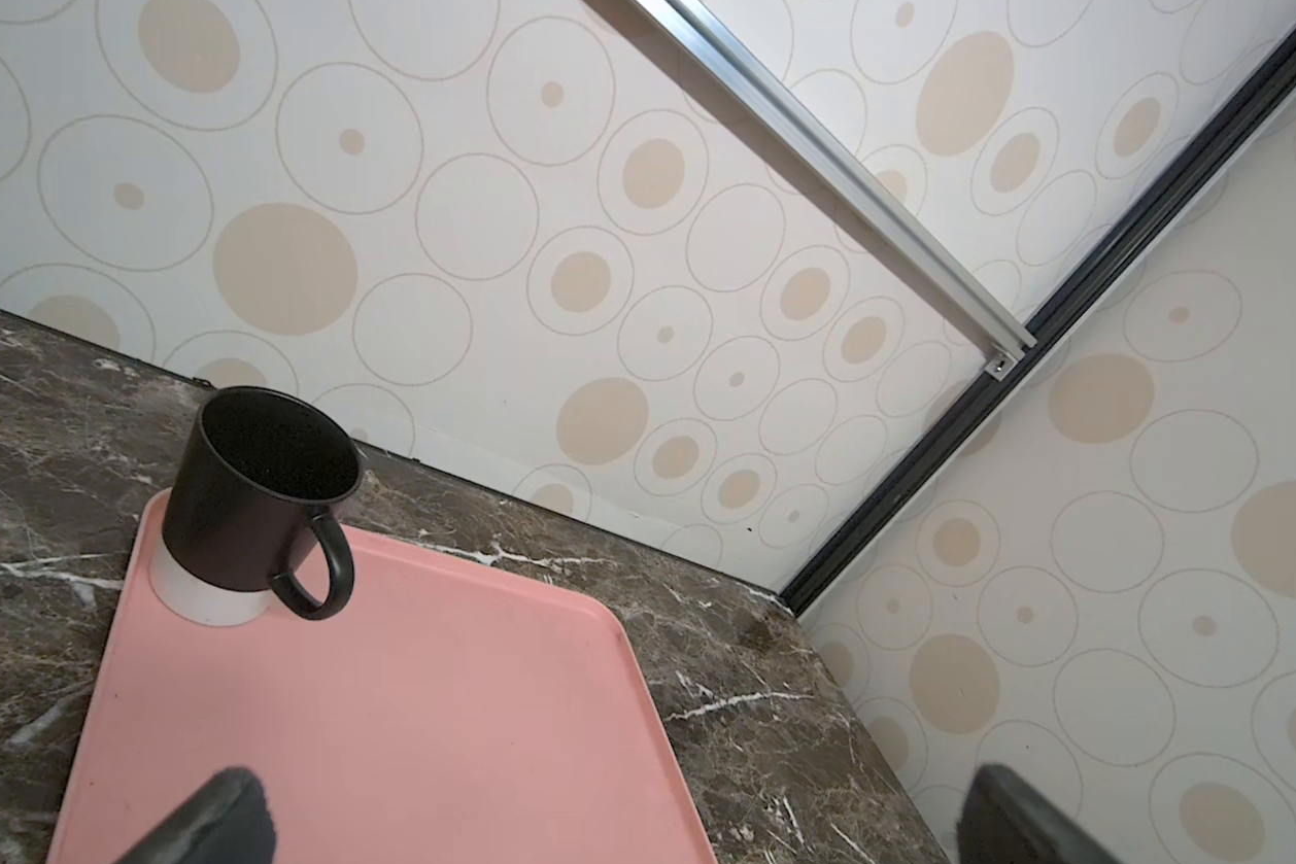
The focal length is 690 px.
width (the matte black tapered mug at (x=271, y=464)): 8.2 centimetres.
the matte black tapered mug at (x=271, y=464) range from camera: 41.2 centimetres.
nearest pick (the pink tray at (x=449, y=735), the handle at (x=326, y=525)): The handle.
